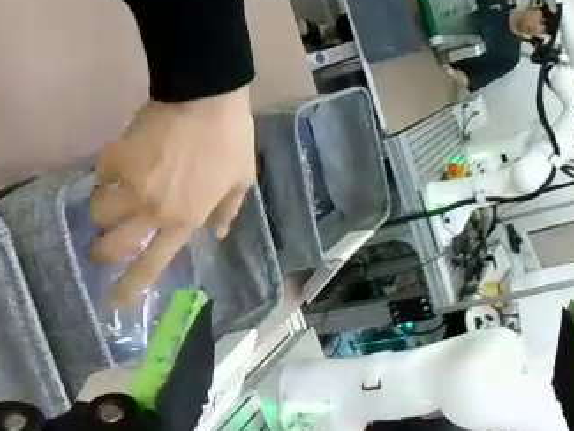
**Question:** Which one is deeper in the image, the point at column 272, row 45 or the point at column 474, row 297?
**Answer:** the point at column 474, row 297

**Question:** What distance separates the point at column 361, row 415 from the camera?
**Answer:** 102.5 centimetres

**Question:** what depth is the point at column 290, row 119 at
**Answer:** 79.3 centimetres

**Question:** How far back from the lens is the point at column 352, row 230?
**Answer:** 102.0 centimetres

